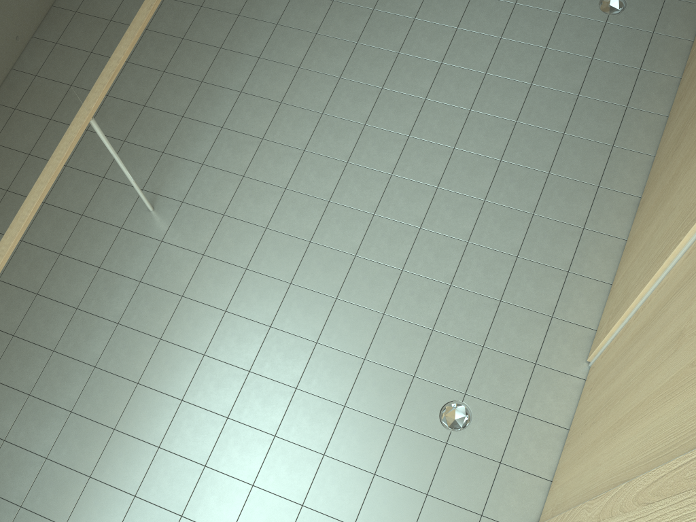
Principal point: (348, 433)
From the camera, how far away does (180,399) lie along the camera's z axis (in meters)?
3.60

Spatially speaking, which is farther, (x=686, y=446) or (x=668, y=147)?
(x=668, y=147)

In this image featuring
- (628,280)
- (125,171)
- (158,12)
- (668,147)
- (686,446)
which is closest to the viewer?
(686,446)

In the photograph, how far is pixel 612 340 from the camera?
3.03 m

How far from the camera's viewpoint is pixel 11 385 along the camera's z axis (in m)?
3.74

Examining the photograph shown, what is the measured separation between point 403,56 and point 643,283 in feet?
8.76

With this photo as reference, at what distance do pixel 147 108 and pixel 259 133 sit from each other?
0.90m

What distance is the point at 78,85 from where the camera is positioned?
4.34 meters

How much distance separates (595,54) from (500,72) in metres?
0.65

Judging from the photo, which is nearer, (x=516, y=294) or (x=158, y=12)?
(x=516, y=294)

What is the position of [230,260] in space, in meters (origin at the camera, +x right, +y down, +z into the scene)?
(-0.78, -1.15, 3.82)

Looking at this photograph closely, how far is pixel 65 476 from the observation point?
3.54 m

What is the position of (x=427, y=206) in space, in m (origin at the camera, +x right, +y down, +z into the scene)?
(0.52, -1.49, 3.78)

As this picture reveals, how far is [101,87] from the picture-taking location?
3198 mm

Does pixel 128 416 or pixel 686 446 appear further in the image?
pixel 128 416

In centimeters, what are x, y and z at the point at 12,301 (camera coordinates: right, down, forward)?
(-227, -90, 391)

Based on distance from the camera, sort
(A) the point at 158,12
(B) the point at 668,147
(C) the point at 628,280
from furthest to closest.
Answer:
(A) the point at 158,12 > (B) the point at 668,147 > (C) the point at 628,280

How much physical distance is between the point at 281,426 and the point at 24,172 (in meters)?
2.76

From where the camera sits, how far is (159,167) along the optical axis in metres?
4.07

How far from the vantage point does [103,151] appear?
4.16 m

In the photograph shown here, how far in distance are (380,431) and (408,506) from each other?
47 cm

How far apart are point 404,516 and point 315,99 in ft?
9.85

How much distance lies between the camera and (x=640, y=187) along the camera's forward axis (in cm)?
367
